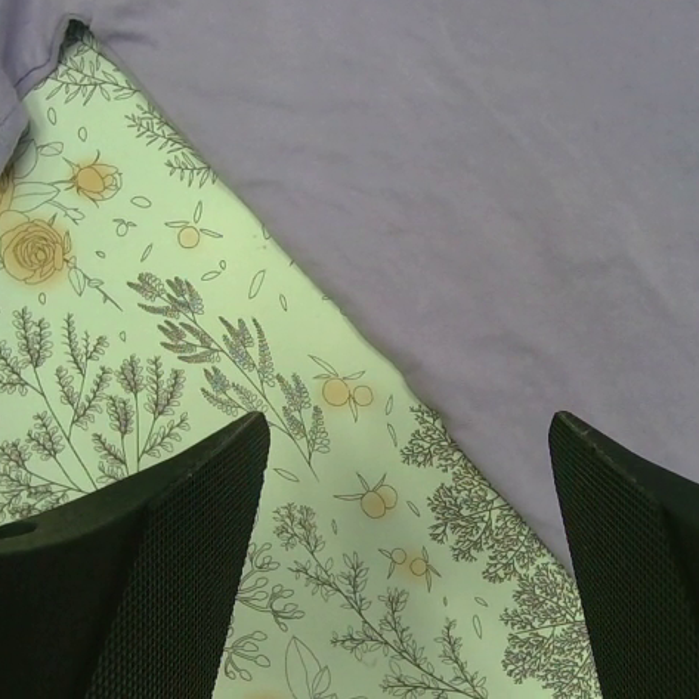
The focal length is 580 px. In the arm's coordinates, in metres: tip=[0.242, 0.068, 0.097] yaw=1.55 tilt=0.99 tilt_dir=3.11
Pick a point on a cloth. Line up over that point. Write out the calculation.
Cloth: at (591, 203)
Going straight down, the gripper lands at: (405, 422)
Error right in the image ≈ 0.077 m
Error up in the image ≈ 0.092 m
Image right, in the arm's axes = (cos(yaw), sin(yaw)) = (cos(1.55), sin(1.55)) = (0.021, 1.000)
Image up, in the arm's axes = (-sin(yaw), cos(yaw)) = (-1.000, 0.021)
Move = error right · image right + error up · image up = 0.077 · (0.021, 1.000) + 0.092 · (-1.000, 0.021) = (-0.090, 0.079) m
Goal = tip + move = (0.242, 0.068) + (-0.090, 0.079) = (0.152, 0.147) m
Length of the move = √((-0.090)² + 0.079²) = 0.120 m
Lined up to begin with (within 0.02 m)? 0.120 ≥ 0.02, so no
